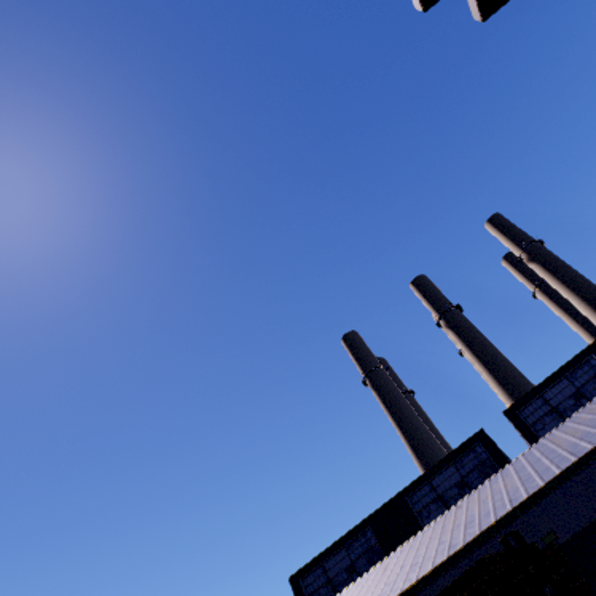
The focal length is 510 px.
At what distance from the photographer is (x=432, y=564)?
494 inches

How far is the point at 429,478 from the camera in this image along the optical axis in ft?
72.3

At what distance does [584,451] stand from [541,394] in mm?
10097

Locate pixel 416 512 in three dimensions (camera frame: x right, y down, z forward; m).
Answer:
(5.15, 9.05, 21.87)

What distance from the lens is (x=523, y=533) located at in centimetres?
1670

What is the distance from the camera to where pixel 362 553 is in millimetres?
22310

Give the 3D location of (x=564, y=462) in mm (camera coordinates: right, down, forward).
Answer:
(6469, 3947, 12133)

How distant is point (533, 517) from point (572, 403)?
5848 mm

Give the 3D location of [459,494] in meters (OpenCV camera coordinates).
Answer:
(6.81, 8.12, 21.25)

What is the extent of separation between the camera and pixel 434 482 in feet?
72.3

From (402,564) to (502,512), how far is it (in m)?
4.51

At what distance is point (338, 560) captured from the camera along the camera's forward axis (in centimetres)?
2273

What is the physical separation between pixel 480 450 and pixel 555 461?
893 centimetres

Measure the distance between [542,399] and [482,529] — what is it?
35.7 ft

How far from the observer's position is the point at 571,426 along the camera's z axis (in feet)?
51.8

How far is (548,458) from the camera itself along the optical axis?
1393 centimetres

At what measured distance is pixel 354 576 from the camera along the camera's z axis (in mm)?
22074
